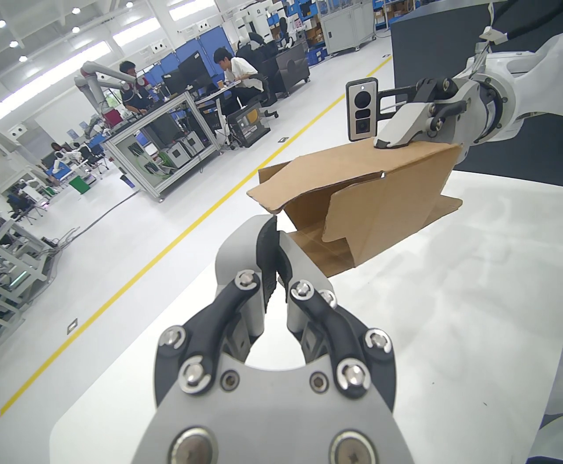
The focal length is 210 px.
What distance is the surface at (308, 109) from the camera at?
2.88m
please estimate depth for the surface at (116, 151)
2.28m
Say which is more distant from the camera: the surface at (457, 415) or the surface at (410, 322).
the surface at (410, 322)
Which is closer to where the photo was taken from, the surface at (267, 335) or the surface at (294, 120)?
the surface at (267, 335)
Compute the depth of the surface at (384, 68) in camera coordinates.
2.80m
What is the Euclidean distance between the surface at (116, 151) and the surface at (267, 335)?
2.83m
The surface at (457, 415) is how far from the surface at (294, 120)?
3.12m
Now find how far the surface at (308, 109) is from the surface at (384, 68).
1.23m
